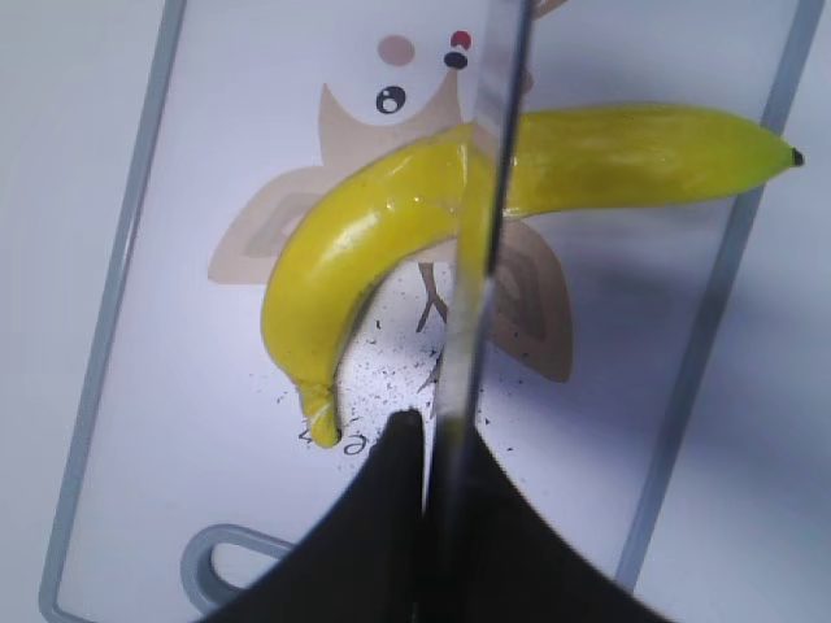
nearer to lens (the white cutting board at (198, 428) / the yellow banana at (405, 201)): The yellow banana.
